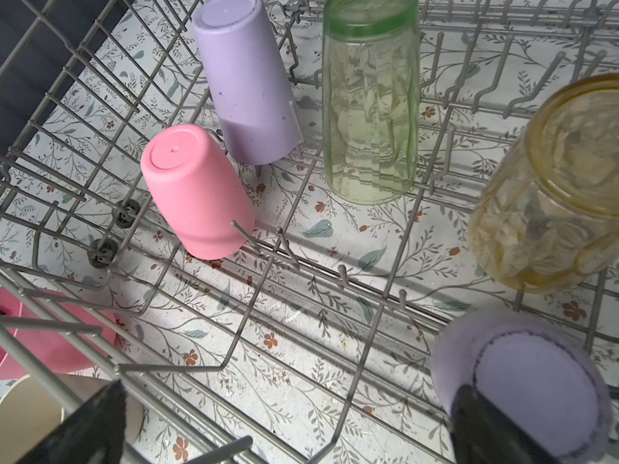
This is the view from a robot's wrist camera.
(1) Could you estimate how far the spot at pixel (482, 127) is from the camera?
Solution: Its depth is about 0.349 m.
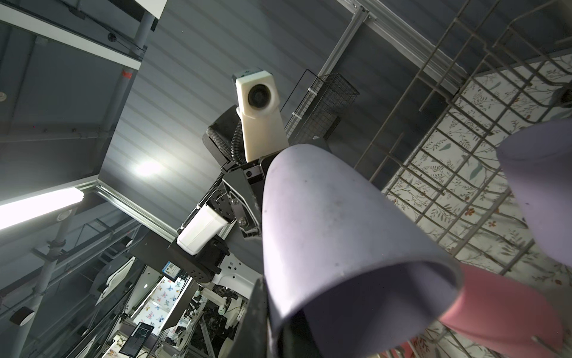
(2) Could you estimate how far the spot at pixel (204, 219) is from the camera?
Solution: Its depth is about 0.366 m.
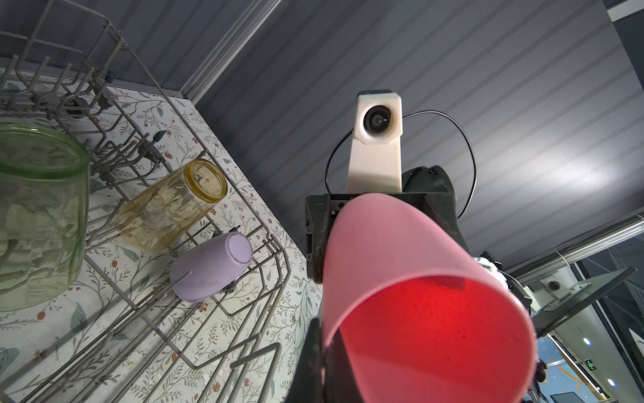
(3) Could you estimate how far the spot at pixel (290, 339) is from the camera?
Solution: Its depth is about 0.520 m.
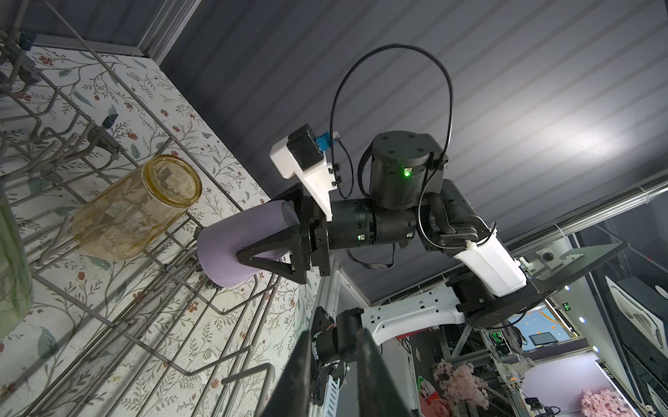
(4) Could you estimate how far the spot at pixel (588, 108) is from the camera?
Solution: Its depth is about 0.542 m.
